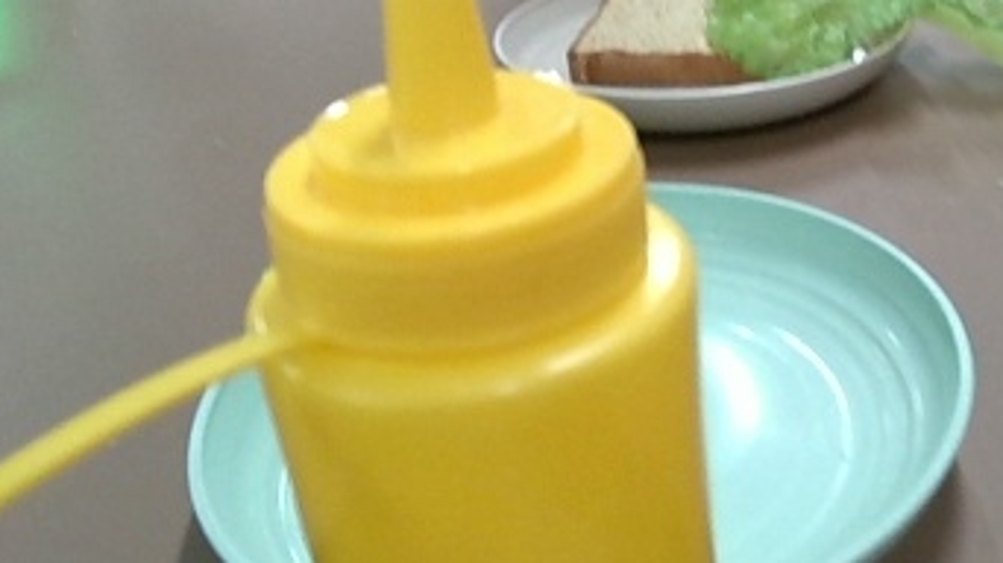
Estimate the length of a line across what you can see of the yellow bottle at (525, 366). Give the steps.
Real size ~ 4.2 cm
Endpoints: (267, 385), (697, 355)
Size in pixels = sqrt((697 - 267)**2 + (385 - 355)**2) = 431 px
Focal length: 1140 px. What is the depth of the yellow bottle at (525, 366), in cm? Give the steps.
Depth = focal length * real size / size in pixels = 1140 * 4.2 / 431 = 11.1 cm
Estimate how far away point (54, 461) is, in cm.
8.8
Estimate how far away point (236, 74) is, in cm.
59.9
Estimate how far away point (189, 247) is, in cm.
42.7
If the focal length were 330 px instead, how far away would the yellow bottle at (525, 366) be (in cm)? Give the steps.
Depth = focal length * real size / size in pixels = 330 * 4.2 / 431 = 3.2 cm
